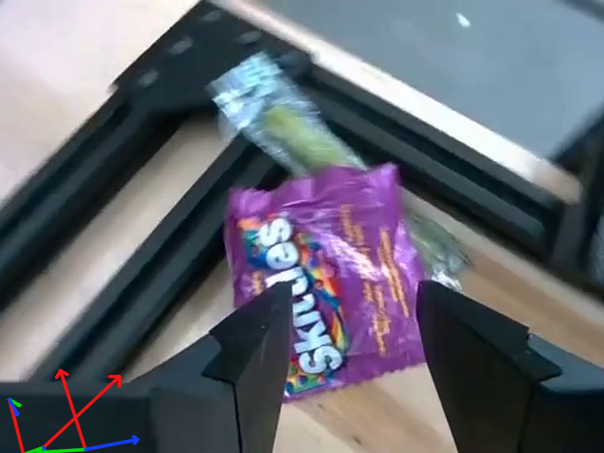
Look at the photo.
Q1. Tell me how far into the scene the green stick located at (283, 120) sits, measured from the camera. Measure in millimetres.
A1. 154 mm from the camera.

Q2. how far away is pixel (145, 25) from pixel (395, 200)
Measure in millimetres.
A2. Approximately 148 mm.

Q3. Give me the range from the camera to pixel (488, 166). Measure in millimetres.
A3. About 148 mm.

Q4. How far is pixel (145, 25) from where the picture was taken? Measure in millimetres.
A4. 198 mm.

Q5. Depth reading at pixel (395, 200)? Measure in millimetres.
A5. 147 mm, roughly.

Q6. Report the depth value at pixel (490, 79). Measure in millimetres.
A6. I'd say 1249 mm.

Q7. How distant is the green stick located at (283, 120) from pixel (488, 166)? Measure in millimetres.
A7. About 79 mm.

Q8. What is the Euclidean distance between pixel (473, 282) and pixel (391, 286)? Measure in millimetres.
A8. ~35 mm

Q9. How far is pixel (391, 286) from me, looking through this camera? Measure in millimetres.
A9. Looks like 145 mm.

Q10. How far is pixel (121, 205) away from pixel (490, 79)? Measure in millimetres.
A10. It's about 1346 mm.

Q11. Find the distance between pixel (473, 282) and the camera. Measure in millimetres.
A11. Looks like 154 mm.

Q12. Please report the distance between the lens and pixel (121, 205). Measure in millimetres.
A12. Looks like 172 mm.

